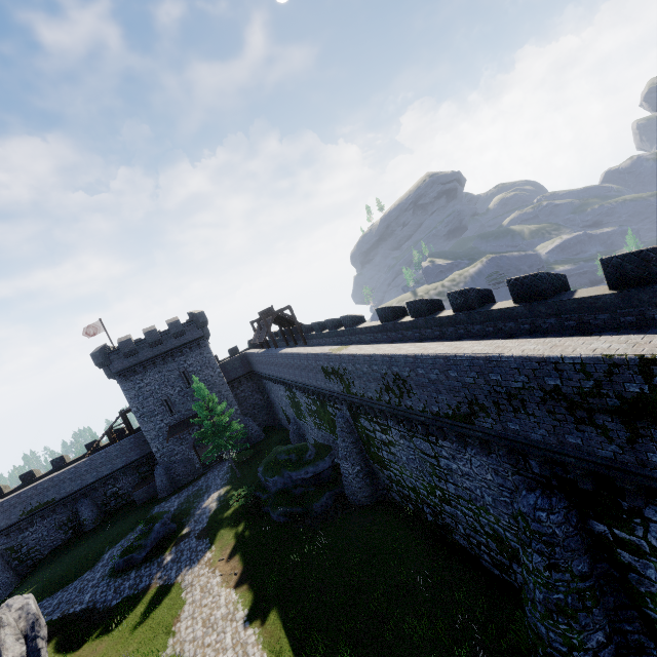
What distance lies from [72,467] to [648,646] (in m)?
45.2

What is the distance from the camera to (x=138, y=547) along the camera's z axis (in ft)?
81.7

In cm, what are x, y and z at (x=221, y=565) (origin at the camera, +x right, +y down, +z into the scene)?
(-686, 1514, 2102)

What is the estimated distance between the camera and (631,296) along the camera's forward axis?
8883mm

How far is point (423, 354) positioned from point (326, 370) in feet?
29.9

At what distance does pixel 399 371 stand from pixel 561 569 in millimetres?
7121

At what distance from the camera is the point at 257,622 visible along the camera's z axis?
1590cm

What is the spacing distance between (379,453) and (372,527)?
164 inches

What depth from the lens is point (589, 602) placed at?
871cm

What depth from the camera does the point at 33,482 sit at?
1453 inches

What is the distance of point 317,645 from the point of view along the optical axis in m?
13.8

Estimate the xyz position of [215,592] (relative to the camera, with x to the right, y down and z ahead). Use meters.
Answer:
(-6.51, 15.16, 18.84)

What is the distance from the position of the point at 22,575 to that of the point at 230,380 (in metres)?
27.6

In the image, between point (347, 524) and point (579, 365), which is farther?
point (347, 524)

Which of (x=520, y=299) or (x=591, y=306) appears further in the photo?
(x=520, y=299)

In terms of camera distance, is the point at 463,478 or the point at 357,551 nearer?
the point at 463,478

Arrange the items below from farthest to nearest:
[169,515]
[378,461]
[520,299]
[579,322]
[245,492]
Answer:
[169,515], [245,492], [378,461], [520,299], [579,322]

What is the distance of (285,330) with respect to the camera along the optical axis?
37.9 metres

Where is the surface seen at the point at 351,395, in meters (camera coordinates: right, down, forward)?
(1.24, 3.62, 17.67)

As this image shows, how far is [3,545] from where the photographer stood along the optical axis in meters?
33.0

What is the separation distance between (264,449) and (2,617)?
935 inches

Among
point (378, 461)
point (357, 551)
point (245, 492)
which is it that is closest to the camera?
point (357, 551)

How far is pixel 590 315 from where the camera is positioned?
9938 mm
